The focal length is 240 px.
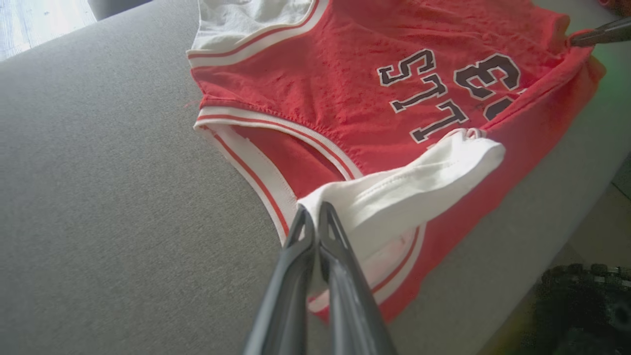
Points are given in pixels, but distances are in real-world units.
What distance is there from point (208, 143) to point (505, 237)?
0.249 meters

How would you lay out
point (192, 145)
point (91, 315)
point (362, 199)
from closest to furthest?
point (362, 199)
point (91, 315)
point (192, 145)

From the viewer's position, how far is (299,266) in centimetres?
7.3

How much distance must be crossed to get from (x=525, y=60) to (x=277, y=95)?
0.902ft

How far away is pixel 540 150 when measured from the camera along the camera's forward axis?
21.7 centimetres

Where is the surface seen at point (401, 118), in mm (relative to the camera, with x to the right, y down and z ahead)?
(73, -59, 203)

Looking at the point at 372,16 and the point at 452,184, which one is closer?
the point at 452,184

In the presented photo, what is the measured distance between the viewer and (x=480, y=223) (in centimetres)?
19.1

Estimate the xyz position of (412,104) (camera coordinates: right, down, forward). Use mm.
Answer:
(86, -75, 213)

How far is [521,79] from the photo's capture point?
0.784 feet

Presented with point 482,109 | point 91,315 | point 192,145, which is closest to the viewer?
point 91,315

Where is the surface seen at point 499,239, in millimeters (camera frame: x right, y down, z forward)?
(149, 41, 191)

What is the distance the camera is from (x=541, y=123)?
0.708 feet

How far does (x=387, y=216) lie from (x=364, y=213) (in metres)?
0.011

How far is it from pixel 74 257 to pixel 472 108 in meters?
0.331

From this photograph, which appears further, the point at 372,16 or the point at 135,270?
the point at 372,16

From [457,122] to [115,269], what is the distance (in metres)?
0.283

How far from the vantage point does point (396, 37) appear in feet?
0.780

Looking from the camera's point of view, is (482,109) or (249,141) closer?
(249,141)

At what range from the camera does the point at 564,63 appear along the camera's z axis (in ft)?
0.778

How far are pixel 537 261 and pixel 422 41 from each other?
0.229 m

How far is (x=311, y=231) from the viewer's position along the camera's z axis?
0.279ft

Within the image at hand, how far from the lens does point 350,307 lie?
6.2 centimetres
